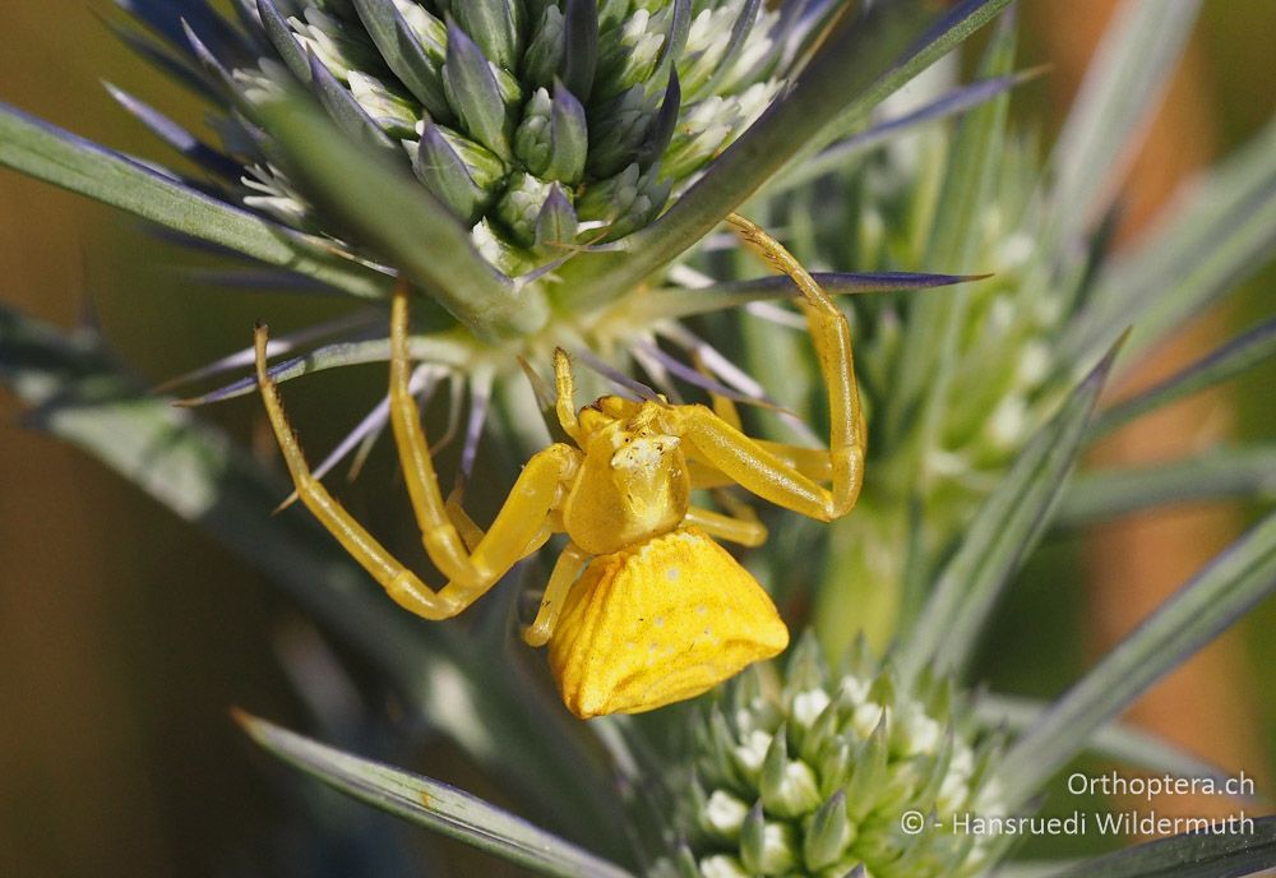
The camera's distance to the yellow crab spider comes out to 0.05 meters.
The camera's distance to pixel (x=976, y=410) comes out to 0.06 meters.
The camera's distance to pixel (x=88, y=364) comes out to 0.06 meters.
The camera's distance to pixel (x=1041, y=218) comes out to 0.06 meters.
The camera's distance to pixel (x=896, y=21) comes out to 0.04 meters.
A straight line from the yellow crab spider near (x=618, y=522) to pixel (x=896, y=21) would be 0.02 meters long.
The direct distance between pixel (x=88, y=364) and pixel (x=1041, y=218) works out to 0.03 meters.
